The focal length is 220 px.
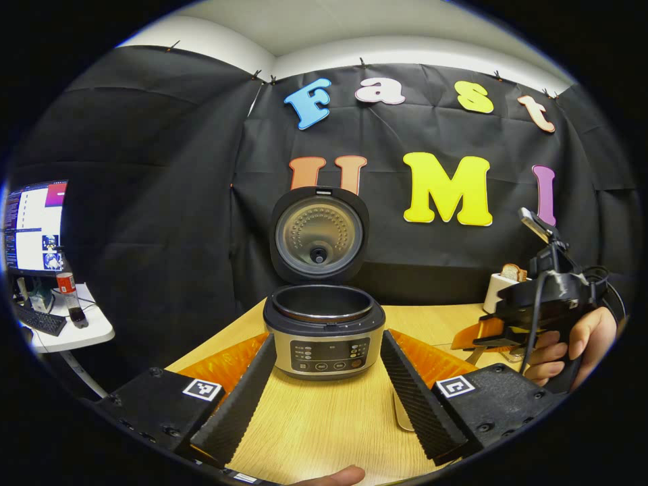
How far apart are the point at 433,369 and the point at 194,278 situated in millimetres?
869

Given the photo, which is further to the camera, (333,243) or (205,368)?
(333,243)

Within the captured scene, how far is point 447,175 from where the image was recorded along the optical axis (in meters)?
0.618

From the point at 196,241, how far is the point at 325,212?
1.975 feet

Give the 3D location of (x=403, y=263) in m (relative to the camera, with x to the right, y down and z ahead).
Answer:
(0.270, 0.080, 0.690)

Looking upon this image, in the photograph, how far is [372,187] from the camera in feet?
2.367

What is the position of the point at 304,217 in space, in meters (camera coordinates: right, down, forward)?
(-0.039, -0.060, 0.430)

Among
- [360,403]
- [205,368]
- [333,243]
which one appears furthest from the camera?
[333,243]

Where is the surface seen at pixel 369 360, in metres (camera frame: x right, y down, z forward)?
(0.070, 0.209, 0.283)

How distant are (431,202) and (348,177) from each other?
314 millimetres

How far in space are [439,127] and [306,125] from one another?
563 mm

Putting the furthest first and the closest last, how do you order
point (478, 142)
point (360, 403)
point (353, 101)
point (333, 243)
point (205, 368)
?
point (353, 101), point (478, 142), point (333, 243), point (360, 403), point (205, 368)

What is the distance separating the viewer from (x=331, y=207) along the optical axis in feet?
1.382

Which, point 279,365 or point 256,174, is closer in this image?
point 279,365

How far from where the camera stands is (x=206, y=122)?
0.708 m

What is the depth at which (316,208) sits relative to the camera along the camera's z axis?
1.388 feet

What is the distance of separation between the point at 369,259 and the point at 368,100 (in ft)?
2.507

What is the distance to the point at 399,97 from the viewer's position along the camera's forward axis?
668 millimetres

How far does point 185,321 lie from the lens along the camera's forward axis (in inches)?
27.00

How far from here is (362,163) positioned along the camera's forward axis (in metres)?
0.735

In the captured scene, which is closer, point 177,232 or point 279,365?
point 279,365

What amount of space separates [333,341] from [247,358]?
0.587ft

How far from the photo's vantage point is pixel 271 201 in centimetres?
81.3
